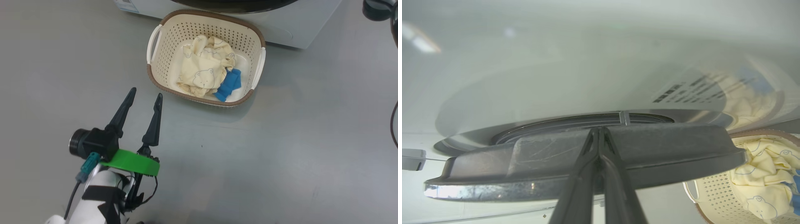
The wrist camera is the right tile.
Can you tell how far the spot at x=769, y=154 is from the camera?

349 millimeters.

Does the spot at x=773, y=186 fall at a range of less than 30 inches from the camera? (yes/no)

Yes.

